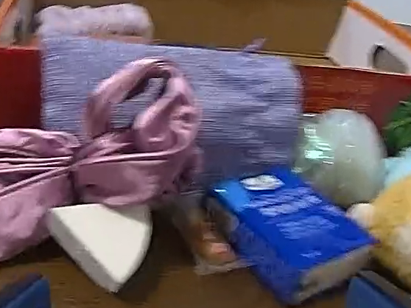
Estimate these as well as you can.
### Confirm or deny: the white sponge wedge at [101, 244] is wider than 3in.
No.

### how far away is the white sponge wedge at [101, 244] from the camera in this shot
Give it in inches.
8.9

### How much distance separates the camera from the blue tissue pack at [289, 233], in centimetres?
24.4

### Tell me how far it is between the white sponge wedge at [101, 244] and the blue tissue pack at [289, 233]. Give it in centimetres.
8.3

